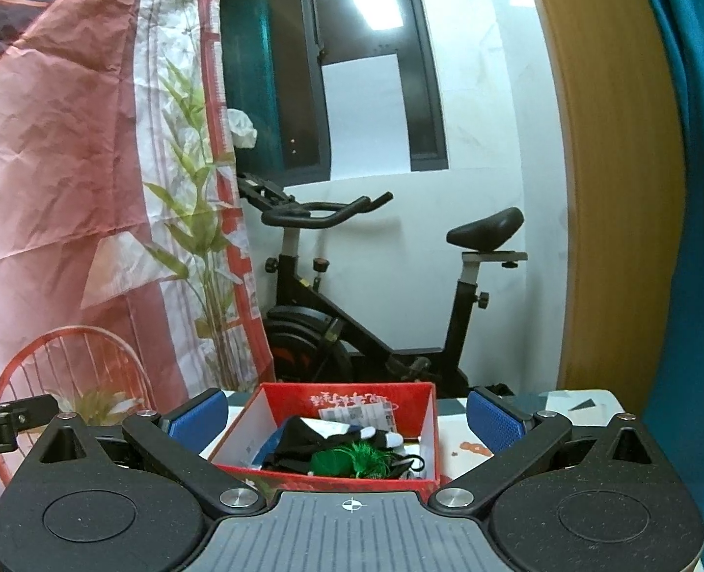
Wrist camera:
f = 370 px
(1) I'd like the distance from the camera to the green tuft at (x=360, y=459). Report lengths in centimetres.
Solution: 46.4
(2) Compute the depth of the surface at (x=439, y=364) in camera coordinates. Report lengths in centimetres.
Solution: 115.5
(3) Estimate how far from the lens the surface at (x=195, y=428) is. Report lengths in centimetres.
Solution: 10.9
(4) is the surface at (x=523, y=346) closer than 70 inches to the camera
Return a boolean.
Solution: true
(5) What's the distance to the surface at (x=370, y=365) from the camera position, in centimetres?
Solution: 123.5
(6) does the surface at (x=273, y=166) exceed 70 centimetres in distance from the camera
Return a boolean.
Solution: true
